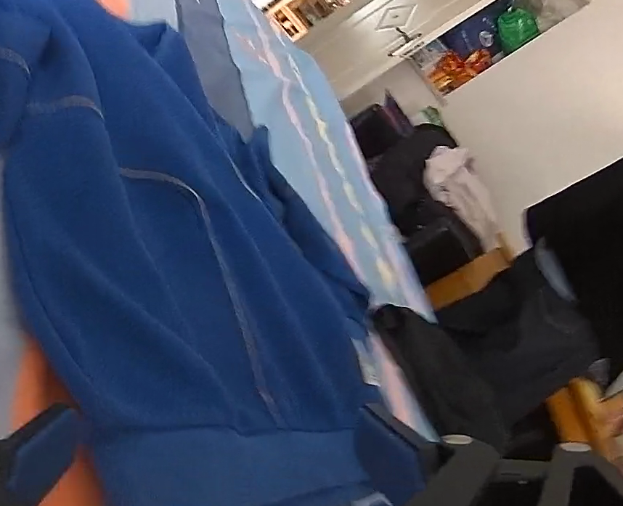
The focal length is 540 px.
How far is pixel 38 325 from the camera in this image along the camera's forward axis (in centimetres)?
22.1

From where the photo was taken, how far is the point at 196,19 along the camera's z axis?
2.758 feet

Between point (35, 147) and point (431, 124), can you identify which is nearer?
point (35, 147)

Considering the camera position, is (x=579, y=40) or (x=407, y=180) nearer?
(x=407, y=180)

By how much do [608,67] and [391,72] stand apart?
117.8cm

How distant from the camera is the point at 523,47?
2616 mm

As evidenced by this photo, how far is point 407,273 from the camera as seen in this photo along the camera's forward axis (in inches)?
44.59

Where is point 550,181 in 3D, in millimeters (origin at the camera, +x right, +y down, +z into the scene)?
(1059, -320, 2218)

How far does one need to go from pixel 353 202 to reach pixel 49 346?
86.5 cm

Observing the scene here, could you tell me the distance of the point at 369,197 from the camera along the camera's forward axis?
117.8 centimetres

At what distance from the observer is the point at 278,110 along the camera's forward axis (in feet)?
3.056

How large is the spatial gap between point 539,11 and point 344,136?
2122 millimetres

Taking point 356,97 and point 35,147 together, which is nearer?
point 35,147

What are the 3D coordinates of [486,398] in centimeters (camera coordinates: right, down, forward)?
(27.7, 21.9, 79.5)

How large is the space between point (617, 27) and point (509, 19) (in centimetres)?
61.2

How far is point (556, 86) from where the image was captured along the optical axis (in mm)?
2411

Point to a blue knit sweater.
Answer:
(139, 247)

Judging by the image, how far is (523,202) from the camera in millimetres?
2242
